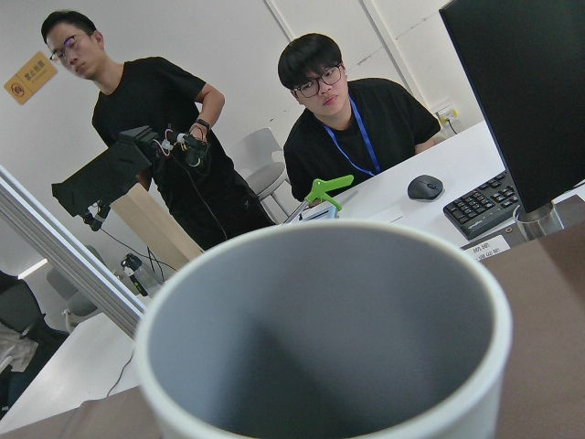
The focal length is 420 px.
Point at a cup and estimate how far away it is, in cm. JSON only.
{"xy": [332, 328], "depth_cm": 15.0}
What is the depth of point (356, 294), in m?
0.144
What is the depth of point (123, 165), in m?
1.363
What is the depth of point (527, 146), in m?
0.562
